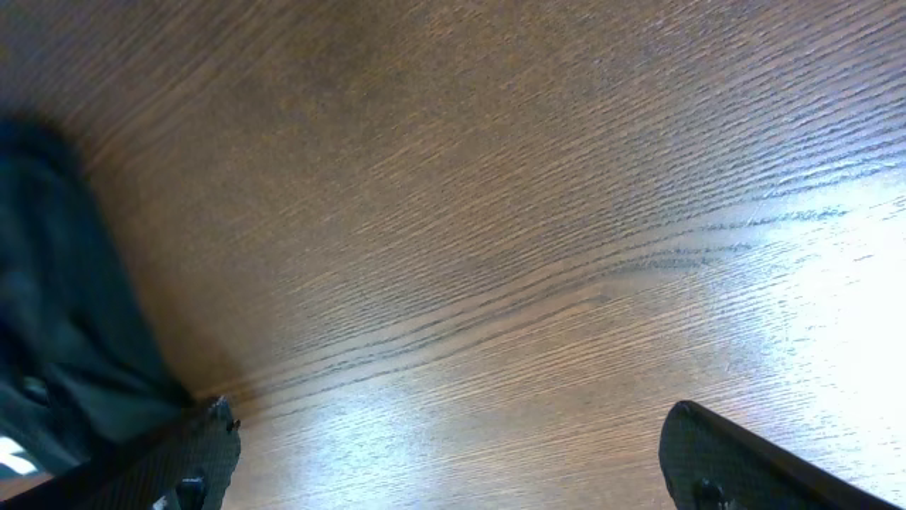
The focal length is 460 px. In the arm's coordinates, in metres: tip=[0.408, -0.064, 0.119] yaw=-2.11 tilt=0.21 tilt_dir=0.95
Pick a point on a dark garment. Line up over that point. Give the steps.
Dark garment: pixel (89, 387)
Spot straight below the gripper: (507, 220)
Gap right in the image ~ -0.257 m
Gap up in the image ~ -0.126 m
Image right, in the arm's axes = (cos(yaw), sin(yaw)) = (cos(-2.11), sin(-2.11)) = (-0.513, -0.858)
Image up, in the arm's axes = (-sin(yaw), cos(yaw)) = (0.858, -0.513)
Move = gap right * image right + gap up * image up = -0.257 * (-0.513, -0.858) + (-0.126) * (0.858, -0.513) = (0.024, 0.285) m
New position = tip + move = (0.408, -0.064) + (0.024, 0.285) = (0.432, 0.221) m
Length of the move = sqrt(0.024**2 + 0.285**2) = 0.286 m
Lined up already (within 0.02 m)? 0.286 >= 0.02, so no
